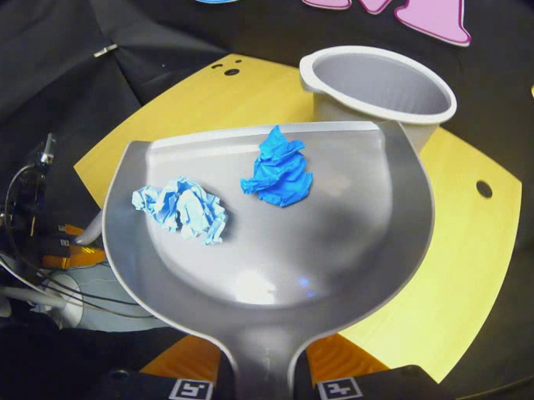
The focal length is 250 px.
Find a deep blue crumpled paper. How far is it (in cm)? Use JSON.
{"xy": [279, 169], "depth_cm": 16.6}
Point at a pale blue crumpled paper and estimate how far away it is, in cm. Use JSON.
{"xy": [181, 208], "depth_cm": 16.7}
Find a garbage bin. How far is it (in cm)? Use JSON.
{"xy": [378, 87], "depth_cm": 32.4}
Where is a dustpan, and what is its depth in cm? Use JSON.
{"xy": [269, 236], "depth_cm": 16.3}
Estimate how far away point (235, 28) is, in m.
0.490
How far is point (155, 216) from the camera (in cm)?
16.6
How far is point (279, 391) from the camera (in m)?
0.073
